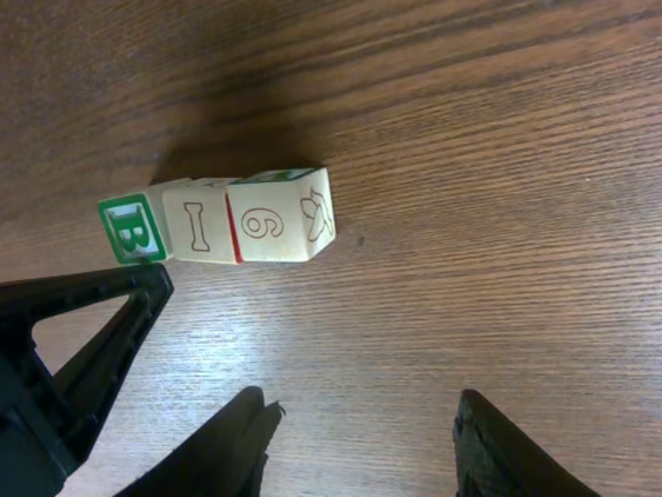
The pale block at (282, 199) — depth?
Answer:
15.9 centimeters
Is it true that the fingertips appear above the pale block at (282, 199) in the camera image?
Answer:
no
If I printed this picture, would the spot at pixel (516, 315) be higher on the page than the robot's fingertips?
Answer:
yes
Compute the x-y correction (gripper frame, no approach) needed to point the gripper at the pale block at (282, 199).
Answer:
left: 2.8 centimeters; up: 2.0 centimeters
